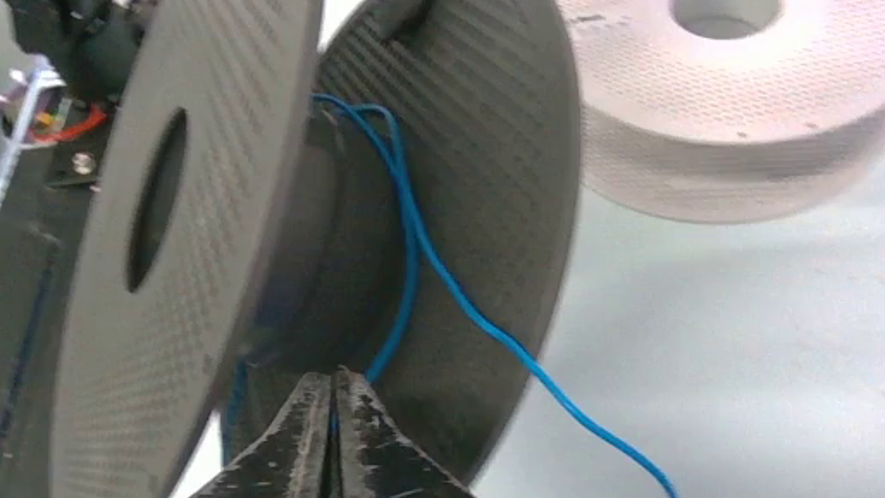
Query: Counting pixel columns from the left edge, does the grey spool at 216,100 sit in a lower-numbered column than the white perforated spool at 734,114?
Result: Yes.
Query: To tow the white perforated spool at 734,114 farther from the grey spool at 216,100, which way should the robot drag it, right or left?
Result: Right.
